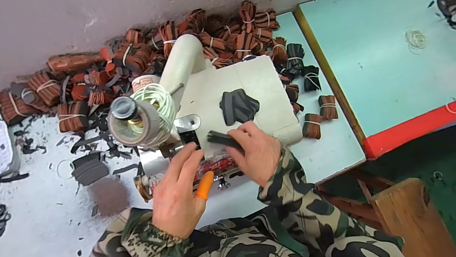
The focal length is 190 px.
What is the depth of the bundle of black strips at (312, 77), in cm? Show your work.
Endpoints: (309, 65), (313, 90)
True size ≈ 7.8 cm
Apparent size = √((313 - 309)² + (90 - 65)²) = 25 px
Distance from the camera = focal length × true size / apparent size = 190 × 7.8 / 25 = 59.3 cm
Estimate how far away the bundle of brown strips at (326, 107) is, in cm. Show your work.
Endpoints: (328, 95), (328, 120)
True size ≈ 7.4 cm
Apparent size = 120 - 95 = 25 px
Distance from the camera = focal length × true size / apparent size = 190 × 7.4 / 25 = 56.2 cm
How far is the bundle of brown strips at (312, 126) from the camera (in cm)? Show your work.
Endpoints: (312, 113), (312, 138)
True size ≈ 7.4 cm
Apparent size = 138 - 113 = 25 px
Distance from the camera = focal length × true size / apparent size = 190 × 7.4 / 25 = 56.2 cm
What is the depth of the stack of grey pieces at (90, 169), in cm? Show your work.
Endpoints: (75, 180), (105, 164)
True size ≈ 8.7 cm
Apparent size = √((105 - 75)² + (180 - 164)²) = 34 px
Distance from the camera = focal length × true size / apparent size = 190 × 8.7 / 34 = 48.6 cm
